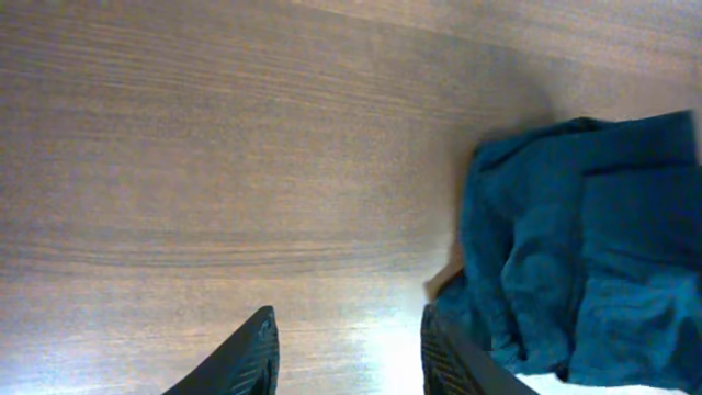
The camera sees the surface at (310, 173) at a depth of 367 mm.
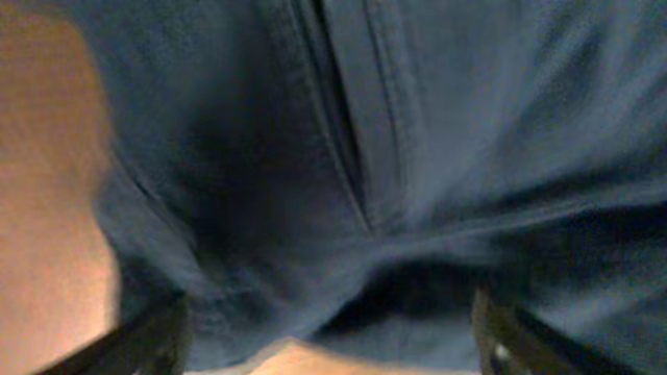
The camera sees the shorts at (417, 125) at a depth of 165 mm.
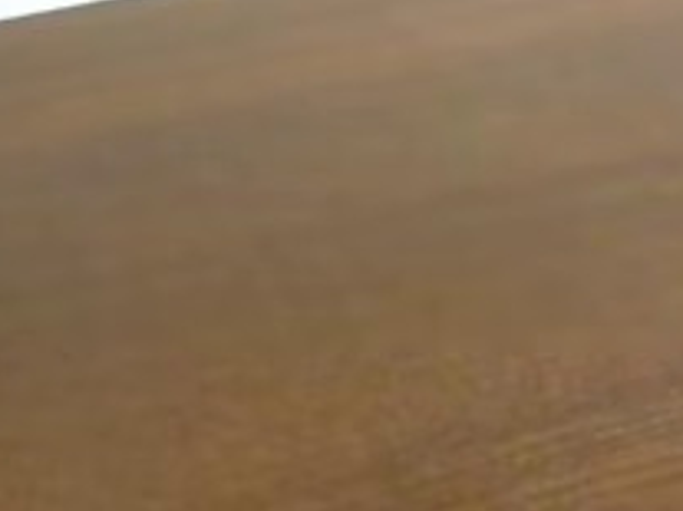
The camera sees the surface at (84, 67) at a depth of 530 mm.
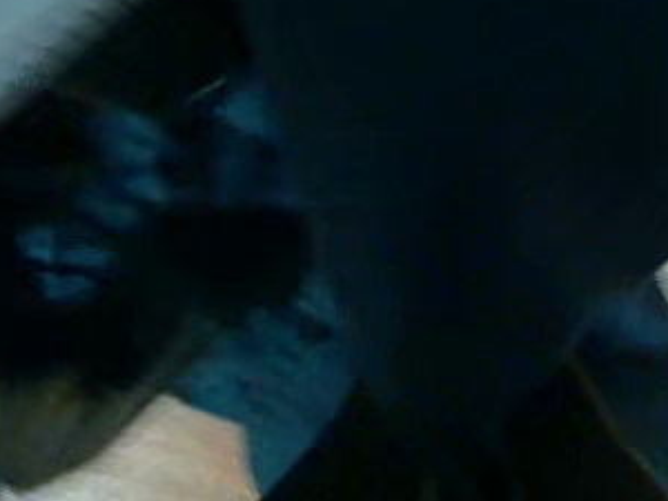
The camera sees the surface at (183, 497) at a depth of 308 mm.
